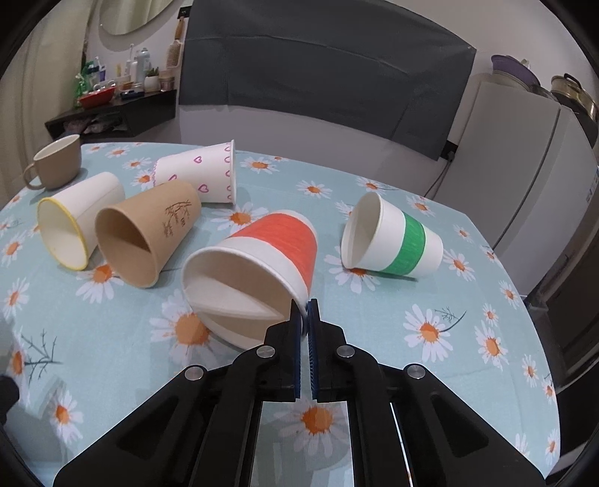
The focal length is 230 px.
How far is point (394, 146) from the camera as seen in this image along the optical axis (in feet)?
2.73

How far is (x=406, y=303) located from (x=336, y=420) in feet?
0.44

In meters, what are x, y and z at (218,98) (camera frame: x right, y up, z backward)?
(-0.324, 0.609, -0.742)

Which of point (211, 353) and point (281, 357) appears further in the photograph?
point (211, 353)

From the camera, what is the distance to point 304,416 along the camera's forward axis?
11.6 cm

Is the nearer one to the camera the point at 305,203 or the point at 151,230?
the point at 151,230

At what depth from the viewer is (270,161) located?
15.07 inches

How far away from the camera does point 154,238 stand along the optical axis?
131 mm

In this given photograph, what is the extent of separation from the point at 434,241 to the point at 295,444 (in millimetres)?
208

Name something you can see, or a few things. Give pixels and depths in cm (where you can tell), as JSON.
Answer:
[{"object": "yellow-rimmed cup", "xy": [75, 225]}, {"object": "orange-banded cup", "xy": [262, 270]}, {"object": "pink-heart cup", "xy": [202, 172], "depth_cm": 20.7}, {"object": "white fridge", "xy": [524, 180]}, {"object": "brown cup", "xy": [146, 236], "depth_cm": 12.3}, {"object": "green-banded cup", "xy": [393, 240], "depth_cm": 18.2}]

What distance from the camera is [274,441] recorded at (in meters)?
0.10

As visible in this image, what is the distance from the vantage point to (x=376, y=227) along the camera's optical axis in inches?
6.91

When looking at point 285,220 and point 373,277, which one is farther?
point 373,277

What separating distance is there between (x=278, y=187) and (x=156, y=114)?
77.0 centimetres

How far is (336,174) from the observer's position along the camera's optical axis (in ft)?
1.31

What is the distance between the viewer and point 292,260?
120mm

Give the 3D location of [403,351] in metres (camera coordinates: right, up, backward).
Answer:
(0.087, -0.085, -0.164)

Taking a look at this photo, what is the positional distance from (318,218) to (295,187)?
7.6 centimetres
